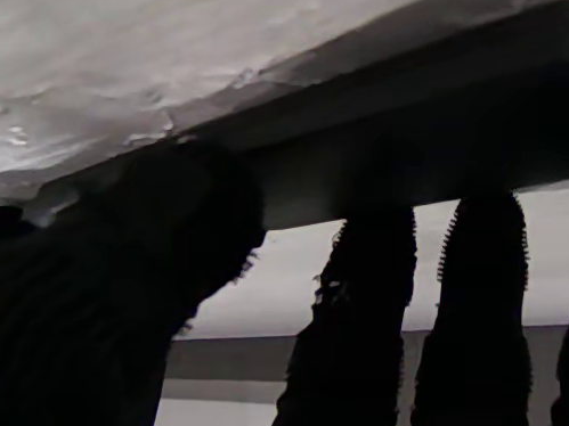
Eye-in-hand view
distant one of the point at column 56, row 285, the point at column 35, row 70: the point at column 35, row 70
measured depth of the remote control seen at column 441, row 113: 3 inches
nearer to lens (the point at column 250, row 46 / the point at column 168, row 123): the point at column 250, row 46
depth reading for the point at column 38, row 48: 4 inches
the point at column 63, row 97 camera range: 5 inches
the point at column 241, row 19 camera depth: 3 inches
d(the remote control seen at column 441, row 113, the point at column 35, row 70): 3 inches
